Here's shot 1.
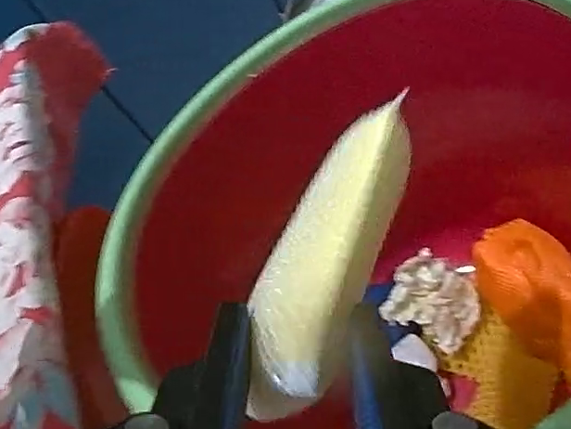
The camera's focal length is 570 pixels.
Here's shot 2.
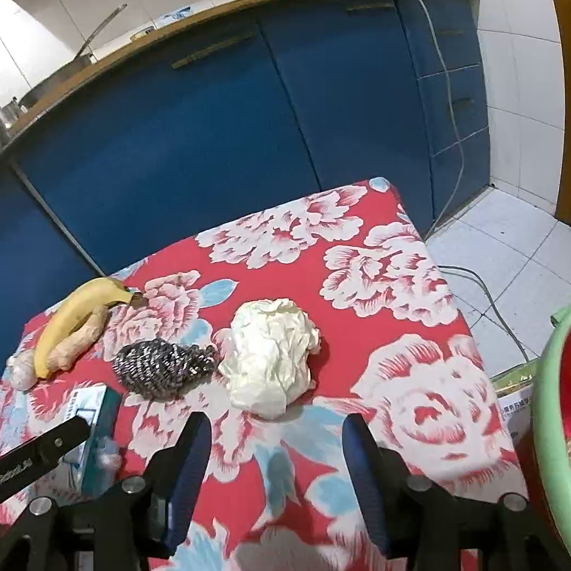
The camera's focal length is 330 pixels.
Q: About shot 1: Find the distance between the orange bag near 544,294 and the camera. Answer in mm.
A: 346 millimetres.
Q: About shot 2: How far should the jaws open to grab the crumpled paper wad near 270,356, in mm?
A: 45 millimetres.
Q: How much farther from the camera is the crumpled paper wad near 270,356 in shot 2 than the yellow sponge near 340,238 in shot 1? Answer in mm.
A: 41 millimetres.
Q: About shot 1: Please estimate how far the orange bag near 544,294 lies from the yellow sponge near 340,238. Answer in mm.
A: 273 millimetres.
